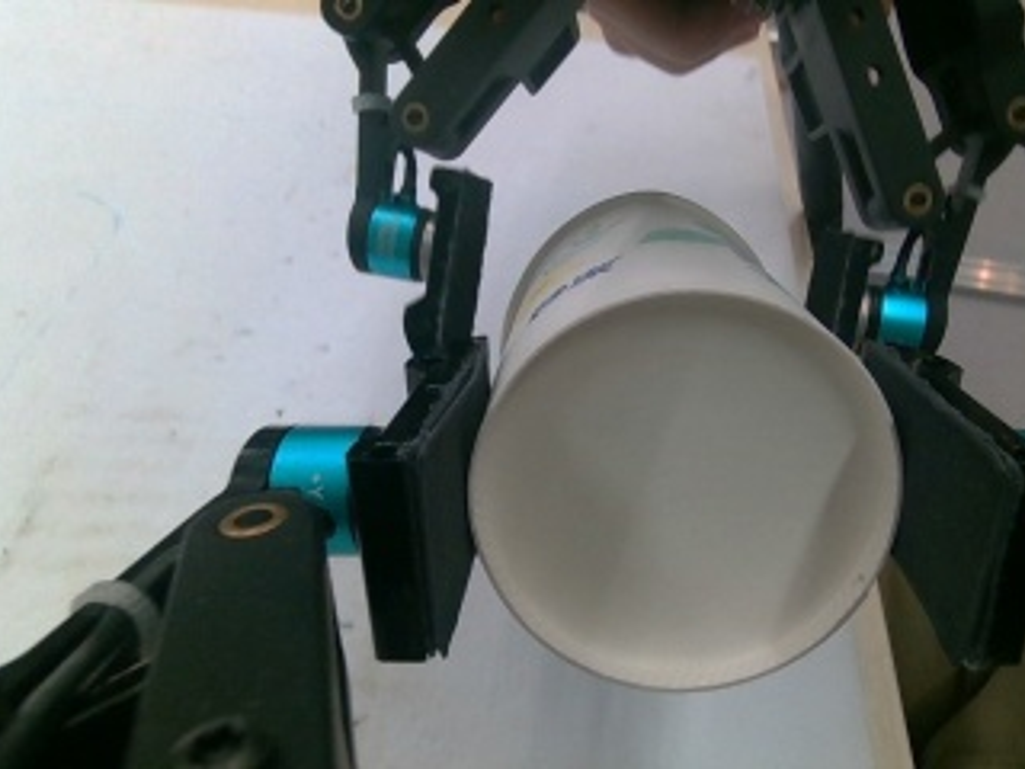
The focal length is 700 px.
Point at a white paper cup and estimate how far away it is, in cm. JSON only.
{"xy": [683, 469], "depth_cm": 8.6}
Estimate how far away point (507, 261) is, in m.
0.31
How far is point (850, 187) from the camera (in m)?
0.13
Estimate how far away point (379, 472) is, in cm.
7.6
